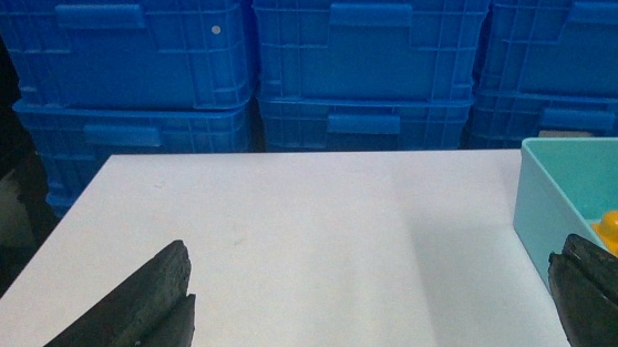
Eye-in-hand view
<question>If the gripper were to line up with the blue box @ (537, 200), would it shift left or right?</question>
<answer>Right</answer>
<question>Give me the depth of the blue box @ (537, 200). I need it in centimeters.</question>
<answer>~41.2 cm</answer>
